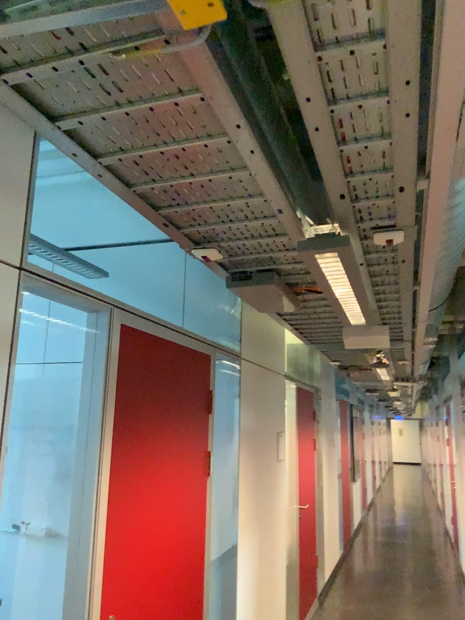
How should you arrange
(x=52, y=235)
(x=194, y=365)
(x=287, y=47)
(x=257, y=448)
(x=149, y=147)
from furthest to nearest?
(x=52, y=235), (x=257, y=448), (x=194, y=365), (x=149, y=147), (x=287, y=47)

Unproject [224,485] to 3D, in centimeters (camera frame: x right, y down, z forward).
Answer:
(-4, 96, 293)

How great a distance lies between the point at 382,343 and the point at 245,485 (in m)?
1.20

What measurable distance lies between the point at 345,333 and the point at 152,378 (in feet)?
4.19

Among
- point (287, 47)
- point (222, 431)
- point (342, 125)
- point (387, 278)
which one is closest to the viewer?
point (287, 47)

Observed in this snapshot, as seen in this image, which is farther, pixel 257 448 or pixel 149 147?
pixel 257 448

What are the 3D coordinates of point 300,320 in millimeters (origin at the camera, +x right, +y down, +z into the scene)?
(388, 61, 3061)

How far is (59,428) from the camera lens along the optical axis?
11.8 feet

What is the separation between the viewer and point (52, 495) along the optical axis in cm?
352

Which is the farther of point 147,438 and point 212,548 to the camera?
point 212,548

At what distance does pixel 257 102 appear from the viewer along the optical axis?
4.81 feet

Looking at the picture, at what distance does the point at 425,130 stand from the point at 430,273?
0.97m

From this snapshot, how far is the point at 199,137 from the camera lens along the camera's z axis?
1091 millimetres

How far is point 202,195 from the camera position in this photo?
1362mm

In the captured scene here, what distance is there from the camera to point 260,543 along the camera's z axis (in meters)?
3.52

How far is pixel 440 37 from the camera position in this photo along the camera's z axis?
81 cm

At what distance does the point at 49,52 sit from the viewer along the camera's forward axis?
84cm

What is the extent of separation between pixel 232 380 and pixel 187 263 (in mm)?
873

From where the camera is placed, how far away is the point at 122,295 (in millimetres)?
3582

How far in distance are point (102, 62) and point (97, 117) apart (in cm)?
16

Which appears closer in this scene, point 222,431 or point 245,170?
point 245,170

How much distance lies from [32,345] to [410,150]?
3143 millimetres

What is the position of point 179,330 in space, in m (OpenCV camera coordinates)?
(-0.24, 0.09, 2.41)
